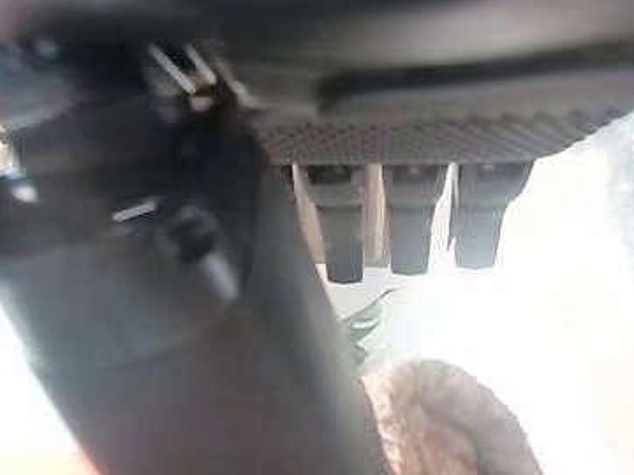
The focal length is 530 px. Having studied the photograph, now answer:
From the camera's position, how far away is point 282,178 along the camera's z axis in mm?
71

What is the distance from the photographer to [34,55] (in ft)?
0.178

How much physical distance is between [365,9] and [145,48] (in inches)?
0.83

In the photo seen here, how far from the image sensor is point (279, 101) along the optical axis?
0.202ft

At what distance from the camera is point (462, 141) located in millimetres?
74

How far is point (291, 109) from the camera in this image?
0.209 ft

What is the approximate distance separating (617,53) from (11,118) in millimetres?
58

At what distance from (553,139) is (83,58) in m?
0.057

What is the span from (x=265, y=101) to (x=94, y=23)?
0.68 inches

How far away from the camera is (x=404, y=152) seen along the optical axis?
0.080 metres

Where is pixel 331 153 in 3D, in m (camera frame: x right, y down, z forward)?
(0.003, -0.012, 0.082)

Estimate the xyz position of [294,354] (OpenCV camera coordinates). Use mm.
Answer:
(-3, 14, 64)

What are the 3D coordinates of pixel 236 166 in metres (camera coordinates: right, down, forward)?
(-0.008, -0.007, 0.059)

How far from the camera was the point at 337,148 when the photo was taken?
7.9 centimetres

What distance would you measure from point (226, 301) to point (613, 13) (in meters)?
0.046

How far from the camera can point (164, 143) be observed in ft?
0.181

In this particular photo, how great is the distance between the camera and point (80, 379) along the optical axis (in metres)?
0.058
